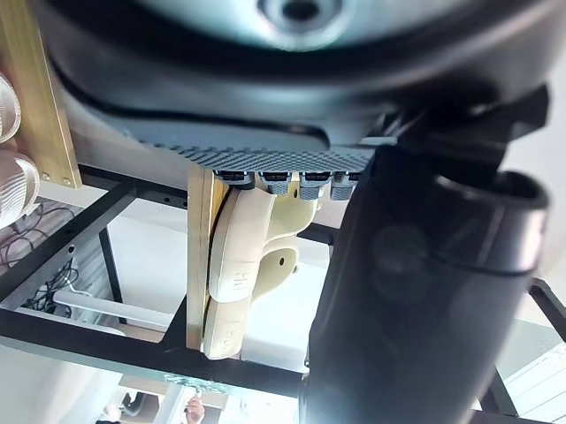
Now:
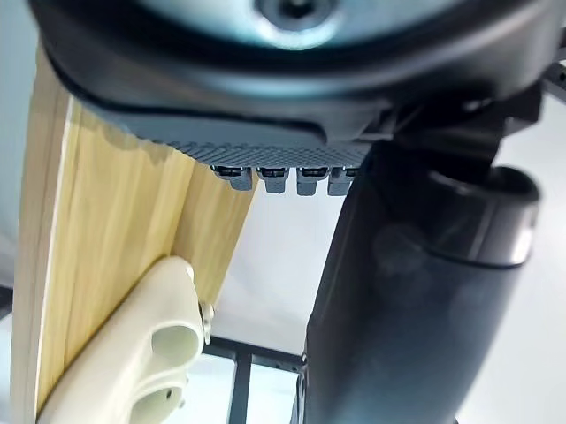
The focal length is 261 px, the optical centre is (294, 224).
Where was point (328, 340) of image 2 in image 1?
on the gripper
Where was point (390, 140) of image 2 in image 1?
on the gripper
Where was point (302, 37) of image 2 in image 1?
moved
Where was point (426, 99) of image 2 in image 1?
on the gripper
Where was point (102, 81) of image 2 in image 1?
on the gripper
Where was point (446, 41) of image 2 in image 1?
on the gripper
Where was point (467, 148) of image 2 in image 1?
on the gripper
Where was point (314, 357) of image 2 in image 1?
on the gripper
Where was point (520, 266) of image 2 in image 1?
on the gripper
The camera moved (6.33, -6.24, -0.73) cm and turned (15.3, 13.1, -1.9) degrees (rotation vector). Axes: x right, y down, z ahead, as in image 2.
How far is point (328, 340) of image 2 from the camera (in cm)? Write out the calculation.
In image 1: it moves with the camera, so can't triangulate
Estimated depth ≈ 6.3 cm
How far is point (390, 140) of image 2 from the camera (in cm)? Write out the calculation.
In image 1: it moves with the camera, so can't triangulate
Estimated depth ≈ 5.2 cm
